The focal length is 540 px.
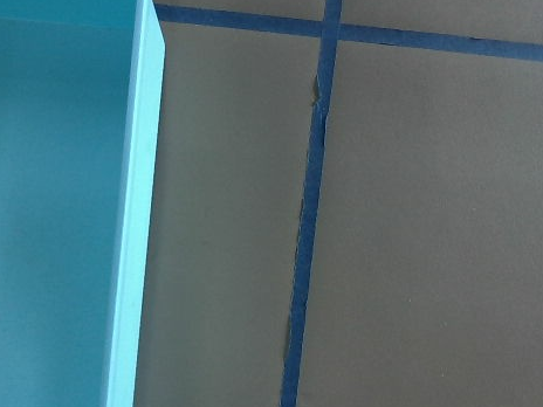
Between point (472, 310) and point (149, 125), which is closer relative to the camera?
point (149, 125)

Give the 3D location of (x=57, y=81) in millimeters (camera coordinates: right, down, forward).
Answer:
(-132, -76, 329)

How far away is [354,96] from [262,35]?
0.068 metres

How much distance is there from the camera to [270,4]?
1.093 ft

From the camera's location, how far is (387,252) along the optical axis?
34.2 centimetres

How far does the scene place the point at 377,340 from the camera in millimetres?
344

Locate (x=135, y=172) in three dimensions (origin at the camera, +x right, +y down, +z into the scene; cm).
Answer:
(-6.4, -1.5, 25.2)

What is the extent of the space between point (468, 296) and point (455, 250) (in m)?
0.030

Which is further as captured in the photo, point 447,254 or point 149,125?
point 447,254

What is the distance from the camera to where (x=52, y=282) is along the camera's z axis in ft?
1.095

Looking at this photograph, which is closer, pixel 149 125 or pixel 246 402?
pixel 149 125

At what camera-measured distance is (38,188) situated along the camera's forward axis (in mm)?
331

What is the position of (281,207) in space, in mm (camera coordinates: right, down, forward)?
(6, 3, 339)

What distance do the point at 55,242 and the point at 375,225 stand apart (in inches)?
7.84

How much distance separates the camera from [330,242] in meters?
0.341

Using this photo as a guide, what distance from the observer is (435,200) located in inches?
13.45

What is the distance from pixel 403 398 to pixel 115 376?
187mm

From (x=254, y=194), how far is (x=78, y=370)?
0.155 metres

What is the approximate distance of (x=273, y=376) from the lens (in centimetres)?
34.3

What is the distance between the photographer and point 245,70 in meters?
0.334

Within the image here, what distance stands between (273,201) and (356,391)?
13.0 cm
